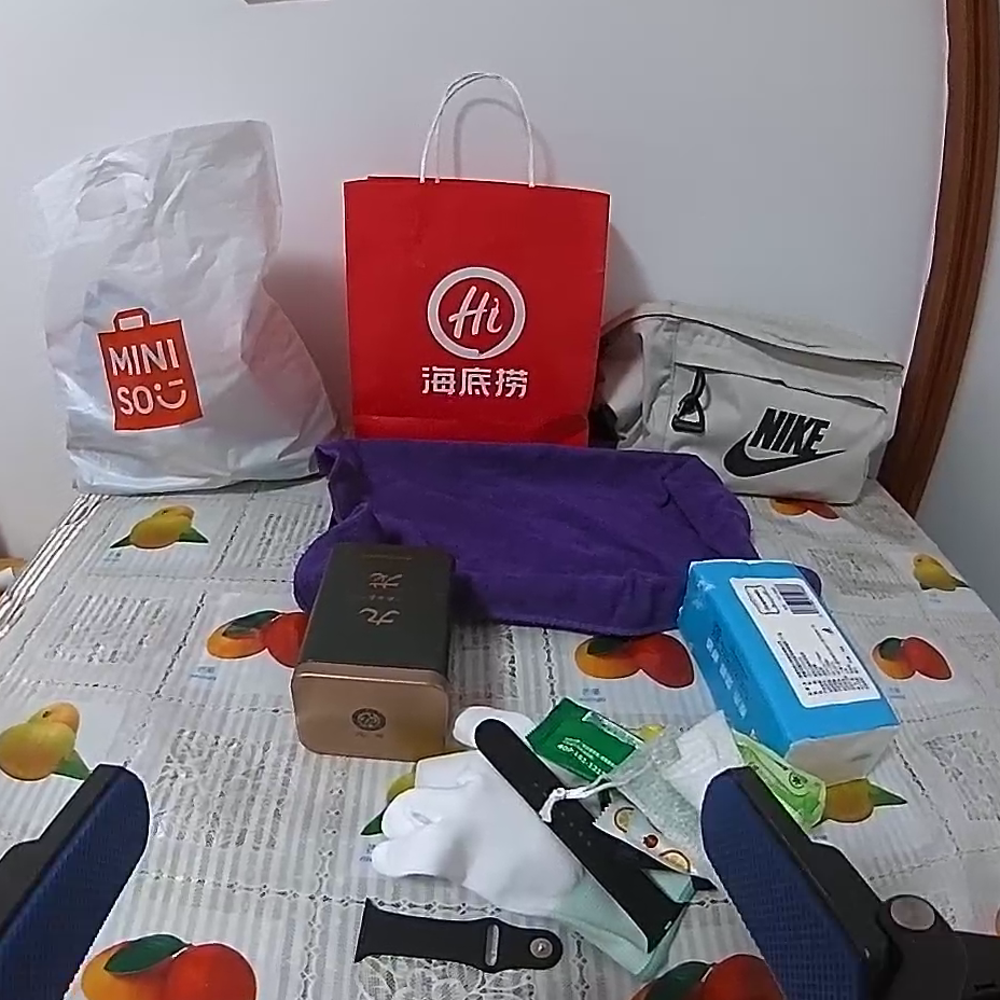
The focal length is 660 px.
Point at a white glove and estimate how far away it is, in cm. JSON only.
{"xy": [471, 832], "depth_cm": 27.1}
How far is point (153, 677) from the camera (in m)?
0.40
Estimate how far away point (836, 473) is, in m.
0.60
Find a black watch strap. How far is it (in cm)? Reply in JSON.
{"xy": [460, 945], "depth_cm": 27.0}
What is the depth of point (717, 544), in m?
0.52
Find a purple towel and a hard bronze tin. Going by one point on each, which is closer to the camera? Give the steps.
Purple towel: pixel (525, 524), depth ≈ 55.3 cm
Hard bronze tin: pixel (374, 654), depth ≈ 33.7 cm
Depths: 33.7 < 55.3
Closer: hard bronze tin
